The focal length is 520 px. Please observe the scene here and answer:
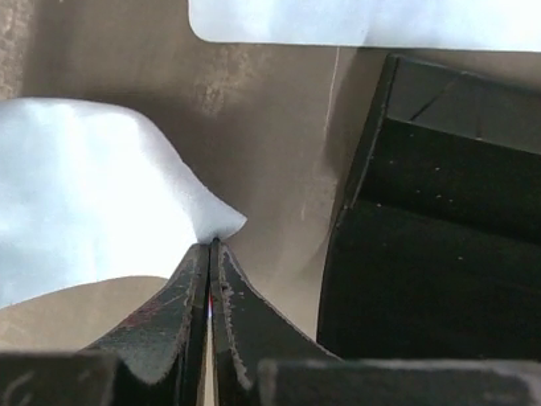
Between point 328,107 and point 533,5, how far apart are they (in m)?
0.08

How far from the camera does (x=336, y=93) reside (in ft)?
0.63

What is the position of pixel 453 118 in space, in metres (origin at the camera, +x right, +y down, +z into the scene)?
(0.056, -0.026, 0.165)

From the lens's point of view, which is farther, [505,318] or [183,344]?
[505,318]

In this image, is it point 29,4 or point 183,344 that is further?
point 29,4

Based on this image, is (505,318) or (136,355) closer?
(136,355)

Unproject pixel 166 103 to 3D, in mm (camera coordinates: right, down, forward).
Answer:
(-40, -38, 196)

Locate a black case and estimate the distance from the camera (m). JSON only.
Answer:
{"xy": [488, 245], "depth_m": 0.199}

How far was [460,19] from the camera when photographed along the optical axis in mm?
184

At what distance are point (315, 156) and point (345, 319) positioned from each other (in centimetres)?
6.1

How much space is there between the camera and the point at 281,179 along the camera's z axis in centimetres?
20.3

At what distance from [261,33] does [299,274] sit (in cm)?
9.6

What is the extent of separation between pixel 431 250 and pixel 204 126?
0.322 ft

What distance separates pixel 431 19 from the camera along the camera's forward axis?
0.18 metres

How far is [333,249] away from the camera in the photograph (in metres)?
0.20

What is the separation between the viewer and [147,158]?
0.17m

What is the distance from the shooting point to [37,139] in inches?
6.78

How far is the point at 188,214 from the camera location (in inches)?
6.05
